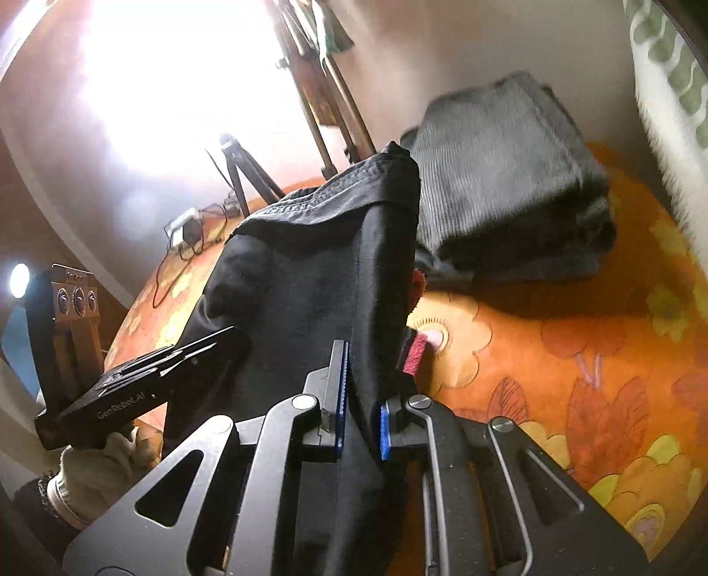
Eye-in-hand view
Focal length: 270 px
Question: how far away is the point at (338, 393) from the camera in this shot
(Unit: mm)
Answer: About 82 millimetres from the camera.

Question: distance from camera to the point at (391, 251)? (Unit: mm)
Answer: The camera is 102 millimetres from the point at (391, 251).

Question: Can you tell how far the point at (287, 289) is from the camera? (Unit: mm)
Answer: The point at (287, 289) sits about 162 millimetres away.

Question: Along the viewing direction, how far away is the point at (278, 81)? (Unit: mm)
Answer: I'd estimate 382 millimetres.

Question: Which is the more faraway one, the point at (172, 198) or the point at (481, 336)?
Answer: Looks like the point at (172, 198).

